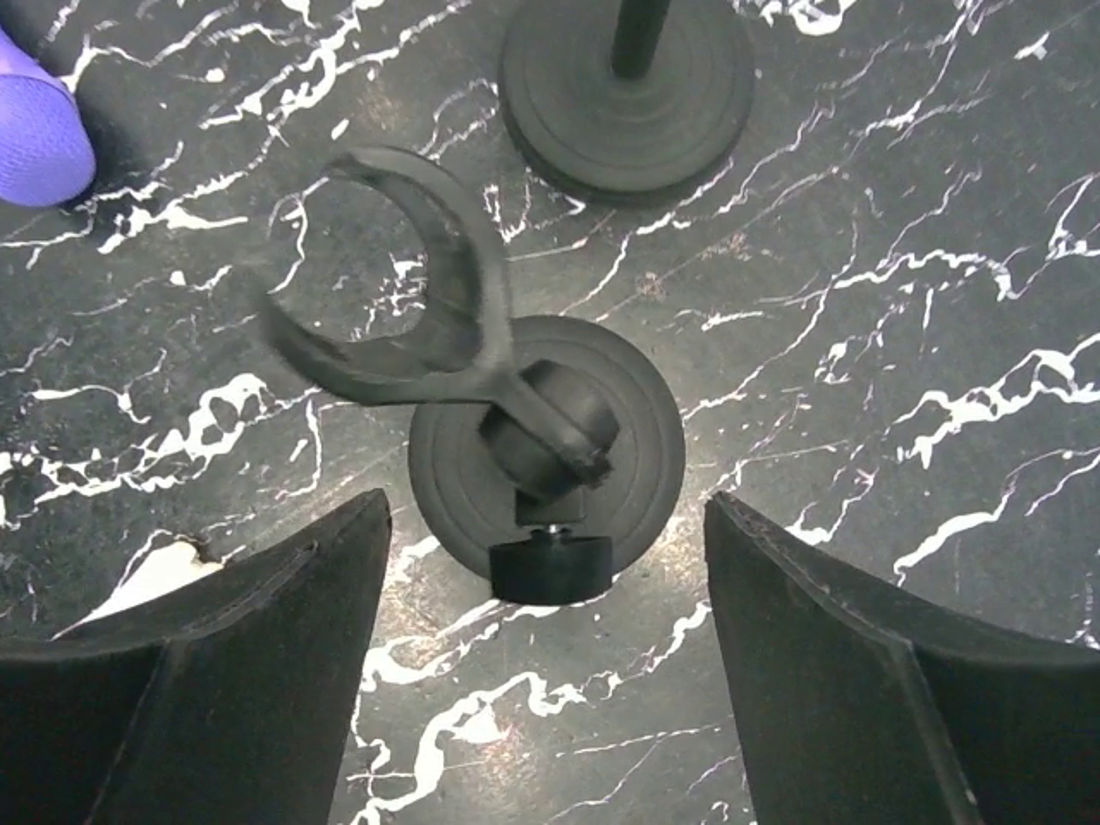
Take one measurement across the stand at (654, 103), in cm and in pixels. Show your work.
Actual size ≈ 10.4 cm
Edge pixels: (502, 103), (750, 103)
Size in pixels = 750 − 502 = 248 px
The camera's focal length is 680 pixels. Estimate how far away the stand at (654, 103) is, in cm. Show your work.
Depth = focal length × actual size / size in pixels = 680 × 10.4 / 248 = 28.5 cm
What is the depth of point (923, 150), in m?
0.30
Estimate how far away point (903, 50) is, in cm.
29.8
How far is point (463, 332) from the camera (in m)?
0.11
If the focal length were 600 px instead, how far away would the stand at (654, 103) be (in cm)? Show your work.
Depth = focal length × actual size / size in pixels = 600 × 10.4 / 248 = 25.2 cm
